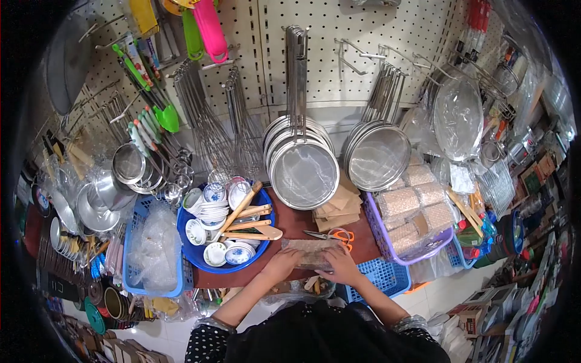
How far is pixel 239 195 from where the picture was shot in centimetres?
56.6

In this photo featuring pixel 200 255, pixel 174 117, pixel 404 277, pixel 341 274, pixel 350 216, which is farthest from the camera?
pixel 404 277

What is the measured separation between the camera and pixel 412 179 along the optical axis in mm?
591

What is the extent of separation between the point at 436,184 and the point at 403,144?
0.848ft

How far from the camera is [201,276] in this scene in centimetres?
57.2

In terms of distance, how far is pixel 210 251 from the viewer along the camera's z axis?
1.833 ft

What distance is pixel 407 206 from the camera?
53.5 centimetres

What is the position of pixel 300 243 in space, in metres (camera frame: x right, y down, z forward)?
(0.007, 0.192, 0.572)

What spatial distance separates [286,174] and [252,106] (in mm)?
206

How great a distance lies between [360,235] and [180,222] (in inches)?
26.44

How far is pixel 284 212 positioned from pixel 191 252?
1.269ft

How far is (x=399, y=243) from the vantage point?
541 mm

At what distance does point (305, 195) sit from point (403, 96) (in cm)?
45.0

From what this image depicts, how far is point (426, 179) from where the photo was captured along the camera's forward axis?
599 mm

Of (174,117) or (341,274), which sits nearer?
(174,117)

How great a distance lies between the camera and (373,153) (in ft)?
1.714

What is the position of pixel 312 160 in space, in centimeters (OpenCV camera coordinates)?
(3.4, -5.4, 44.1)

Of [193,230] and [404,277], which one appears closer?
[193,230]

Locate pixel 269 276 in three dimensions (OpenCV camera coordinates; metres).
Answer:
(-0.072, 0.240, 0.430)

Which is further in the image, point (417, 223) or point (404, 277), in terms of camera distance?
point (404, 277)

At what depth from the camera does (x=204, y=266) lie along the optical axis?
20.14 inches

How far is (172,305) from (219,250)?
2.034ft

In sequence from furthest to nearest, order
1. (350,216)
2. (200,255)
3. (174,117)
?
(350,216)
(200,255)
(174,117)
